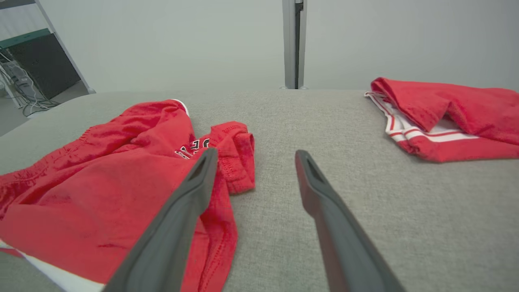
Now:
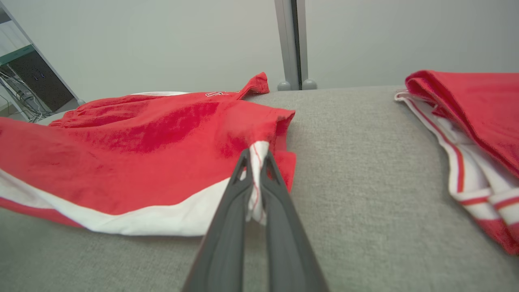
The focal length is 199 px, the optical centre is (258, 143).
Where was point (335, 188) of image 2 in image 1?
[329, 133]
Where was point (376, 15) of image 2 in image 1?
[358, 42]
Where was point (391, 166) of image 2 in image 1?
[358, 124]
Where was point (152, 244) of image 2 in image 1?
hidden
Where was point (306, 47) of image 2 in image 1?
[304, 60]
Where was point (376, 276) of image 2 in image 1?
[349, 161]
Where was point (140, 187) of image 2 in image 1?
[209, 132]
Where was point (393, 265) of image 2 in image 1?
[357, 158]
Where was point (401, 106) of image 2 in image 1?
[368, 99]
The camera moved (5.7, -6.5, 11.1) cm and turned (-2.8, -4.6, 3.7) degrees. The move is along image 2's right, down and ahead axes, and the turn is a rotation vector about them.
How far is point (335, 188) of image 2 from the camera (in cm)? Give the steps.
Match in image 1: (329, 133)
Lens distortion: small
Corrected for the turn = (329, 133) rotated by (2.8, 4.6, -3.7) degrees = (347, 117)
Parallax in y = 117 − 188 = -71 px
Pixels from centre = 117 − 143 = -26 px
Depth = (focal length × move down − pixels from centre × move ahead) / parallax = (199 × (-6.5) − (-26) × 11.1) / (-71) = (-1293.5 − (-288.6)) / (-71) = -1004.9 / (-71) = 14.2 cm
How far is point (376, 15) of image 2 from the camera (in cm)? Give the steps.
Match in image 1: (358, 42)
Lens distortion: small
Corrected for the turn = (358, 42) rotated by (2.8, 4.6, -3.7) degrees = (374, 17)
Parallax in x = 374 − 376 = -2 px, too small to triangulate
Depth ≈ 41.0 cm
